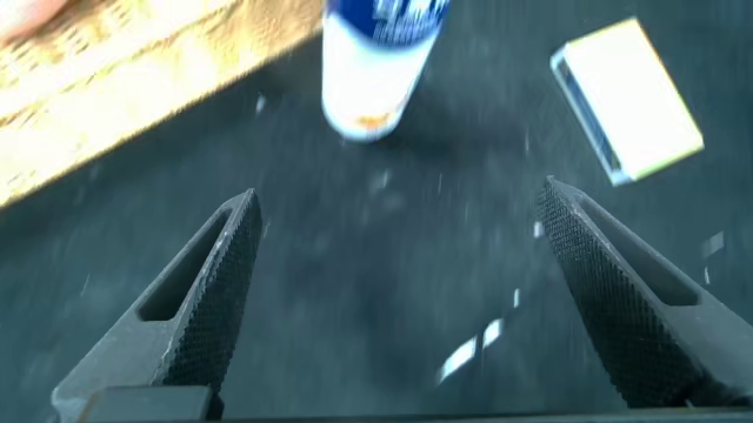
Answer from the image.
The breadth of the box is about 6.8 cm.
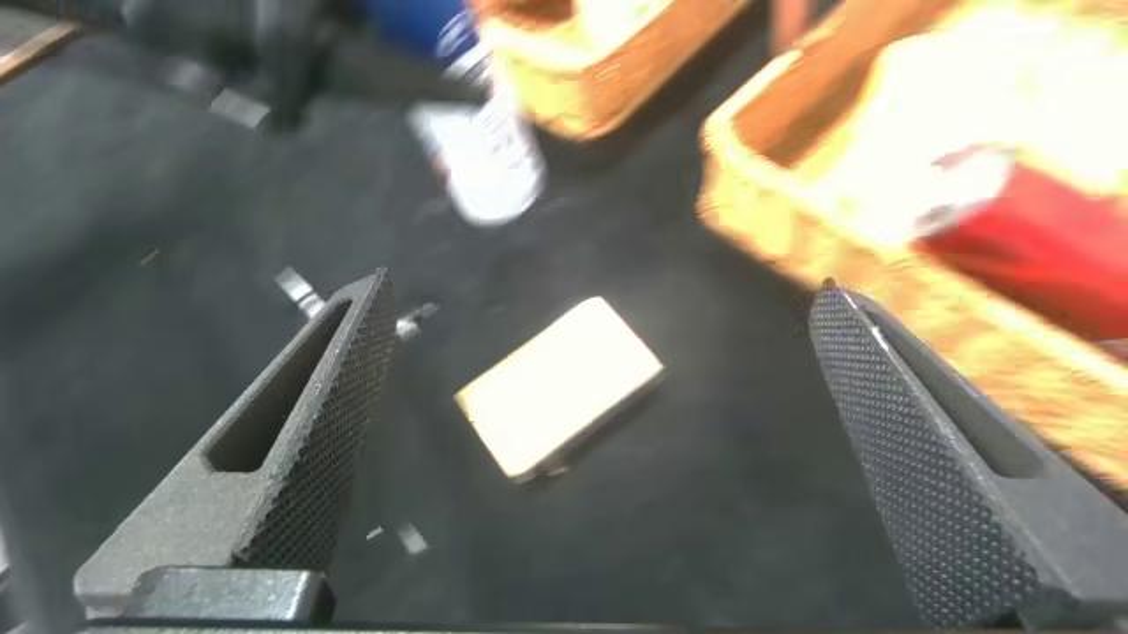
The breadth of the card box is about 6.3 cm.
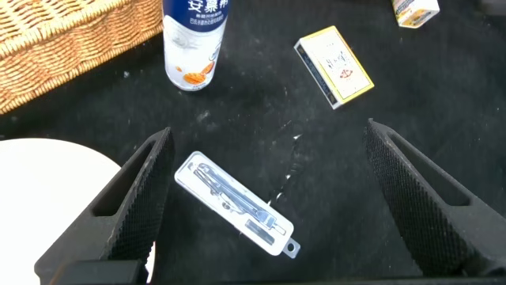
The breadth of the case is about 3.6 cm.
